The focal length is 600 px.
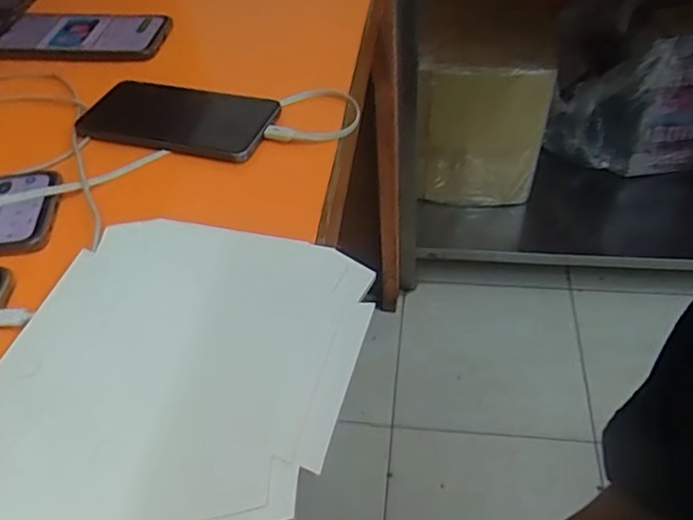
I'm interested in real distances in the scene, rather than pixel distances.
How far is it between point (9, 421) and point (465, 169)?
1117mm

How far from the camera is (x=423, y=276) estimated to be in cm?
141.0

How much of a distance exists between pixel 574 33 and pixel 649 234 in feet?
1.673

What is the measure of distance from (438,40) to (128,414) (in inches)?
41.44

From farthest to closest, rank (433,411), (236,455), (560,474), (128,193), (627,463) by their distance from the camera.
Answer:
(433,411), (560,474), (128,193), (627,463), (236,455)

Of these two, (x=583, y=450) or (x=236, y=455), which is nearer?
(x=236, y=455)

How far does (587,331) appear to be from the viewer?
1.279 meters

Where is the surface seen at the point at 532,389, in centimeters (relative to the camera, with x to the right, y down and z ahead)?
(37.5, 26.0, 121.5)

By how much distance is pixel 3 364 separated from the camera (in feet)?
1.121

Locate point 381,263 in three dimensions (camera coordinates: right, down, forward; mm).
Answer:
(69, 6, 1201)

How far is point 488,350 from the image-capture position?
129.1 centimetres

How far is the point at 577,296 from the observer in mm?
1340

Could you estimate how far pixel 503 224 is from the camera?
1359mm

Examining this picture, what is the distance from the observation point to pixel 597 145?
1325 mm

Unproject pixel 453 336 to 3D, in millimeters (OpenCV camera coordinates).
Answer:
(235, 169, 1322)

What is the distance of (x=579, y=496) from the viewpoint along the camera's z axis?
41.16 inches

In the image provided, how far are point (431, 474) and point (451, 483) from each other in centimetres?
3.9

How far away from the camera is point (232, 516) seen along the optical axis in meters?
0.278

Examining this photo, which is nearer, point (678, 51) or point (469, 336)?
point (678, 51)

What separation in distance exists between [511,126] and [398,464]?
0.705m

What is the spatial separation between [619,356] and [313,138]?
0.999m

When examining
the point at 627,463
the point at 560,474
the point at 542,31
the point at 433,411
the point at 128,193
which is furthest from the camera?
the point at 542,31

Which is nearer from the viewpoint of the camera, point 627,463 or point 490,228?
point 627,463
